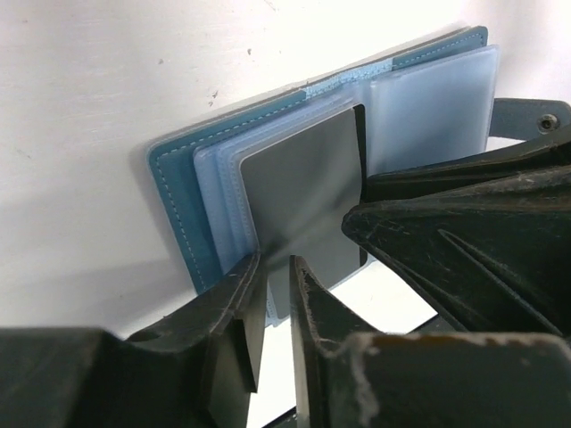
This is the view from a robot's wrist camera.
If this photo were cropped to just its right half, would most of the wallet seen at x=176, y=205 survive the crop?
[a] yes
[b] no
b
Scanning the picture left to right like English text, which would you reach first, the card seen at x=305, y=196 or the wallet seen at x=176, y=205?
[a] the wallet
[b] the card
a
